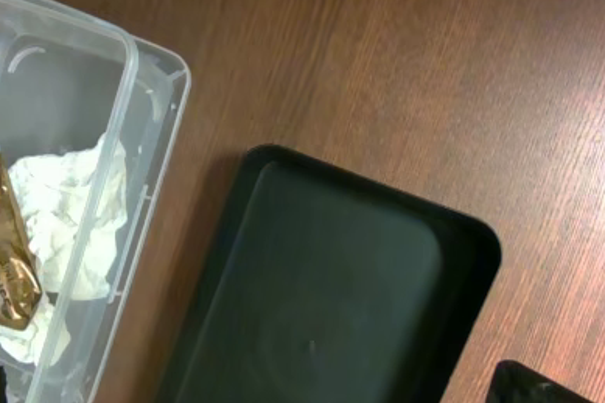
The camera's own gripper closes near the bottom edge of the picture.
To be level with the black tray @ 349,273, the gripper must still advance 255 mm.
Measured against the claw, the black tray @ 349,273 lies right.
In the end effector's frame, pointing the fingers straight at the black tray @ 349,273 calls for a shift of 79 mm right and 139 mm down.
